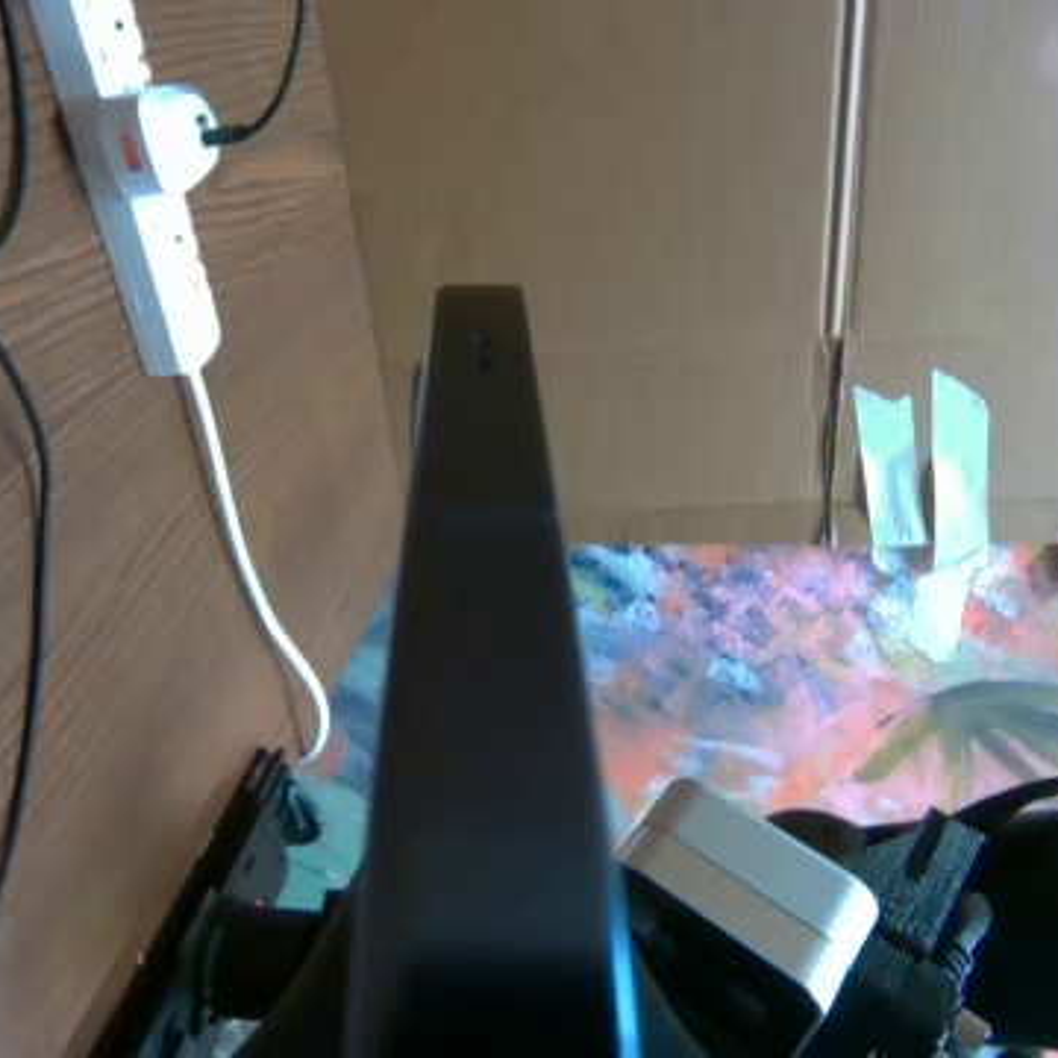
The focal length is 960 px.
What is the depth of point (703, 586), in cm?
103.7
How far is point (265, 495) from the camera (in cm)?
70.4
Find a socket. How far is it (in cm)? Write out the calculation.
Location: (101, 92)
Edges: (89, 193), (216, 153)
Span in the image = √((216 - 89)² + (193 - 153)²) = 133 px
Physical span ≈ 6.8 cm
Distance from the camera = focal length · physical span / span in the image = 960 · 6.8 / 133 = 49.1 cm
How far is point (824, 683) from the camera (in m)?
1.07
